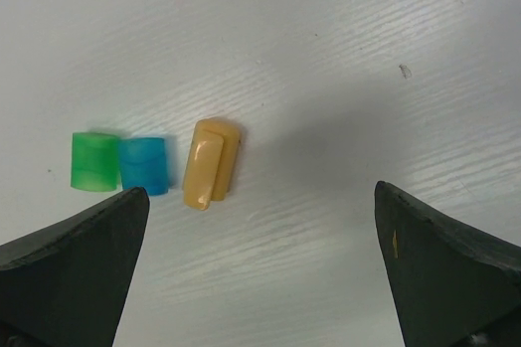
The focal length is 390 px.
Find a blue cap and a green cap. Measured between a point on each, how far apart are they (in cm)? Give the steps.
Blue cap: at (142, 155), depth ≈ 20.8 cm
Green cap: at (95, 150), depth ≈ 21.3 cm
Difference in the image plane ≈ 2.7 cm
Depth difference = 21.3 − 20.8 = 0.5 cm
Total distance = √(difference in the image plane² + depth difference²) = √(2.7² + 0.5²) = 2.7 cm
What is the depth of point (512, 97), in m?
0.18
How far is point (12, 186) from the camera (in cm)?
24.2
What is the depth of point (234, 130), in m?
0.20
